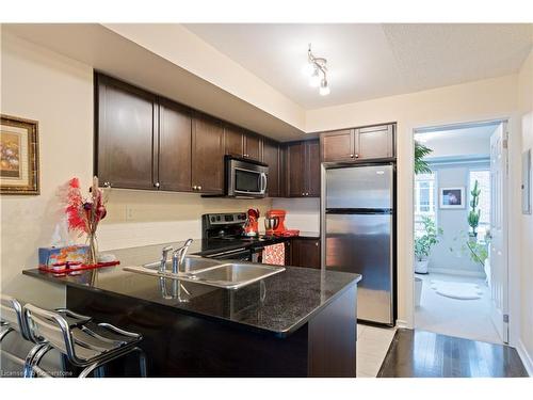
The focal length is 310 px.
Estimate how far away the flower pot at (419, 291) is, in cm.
374.0
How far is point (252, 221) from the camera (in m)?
3.816
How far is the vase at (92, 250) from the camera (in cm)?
188.6
